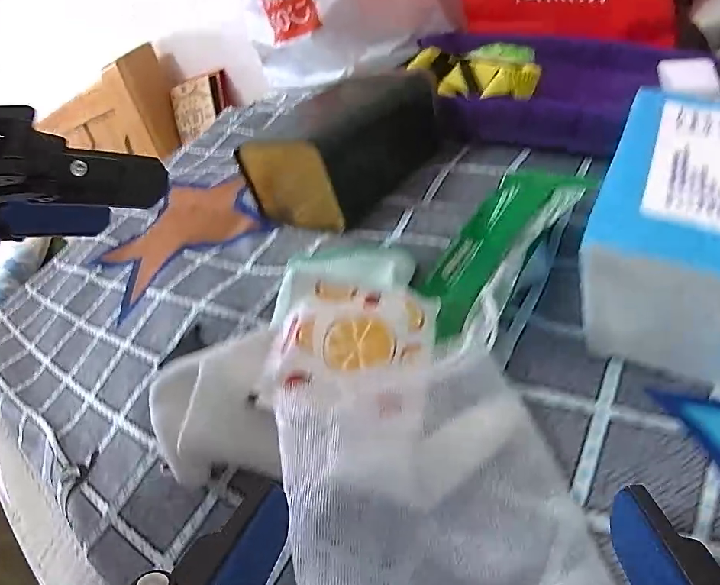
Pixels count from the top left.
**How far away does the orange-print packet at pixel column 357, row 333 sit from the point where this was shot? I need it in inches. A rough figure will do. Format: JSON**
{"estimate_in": 7}

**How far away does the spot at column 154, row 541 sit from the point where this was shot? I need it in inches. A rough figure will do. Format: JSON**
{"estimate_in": 6}

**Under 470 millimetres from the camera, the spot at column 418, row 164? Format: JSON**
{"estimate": true}

